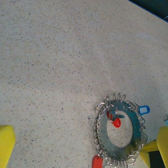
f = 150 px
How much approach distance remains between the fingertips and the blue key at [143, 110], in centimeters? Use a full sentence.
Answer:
Moving straight along its axis, the tool tip reaches the level of the blue key at [143, 110] after 25.7 centimeters.
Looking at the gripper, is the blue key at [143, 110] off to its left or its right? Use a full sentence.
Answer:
To reach the blue key at [143, 110], the hand has to go right.
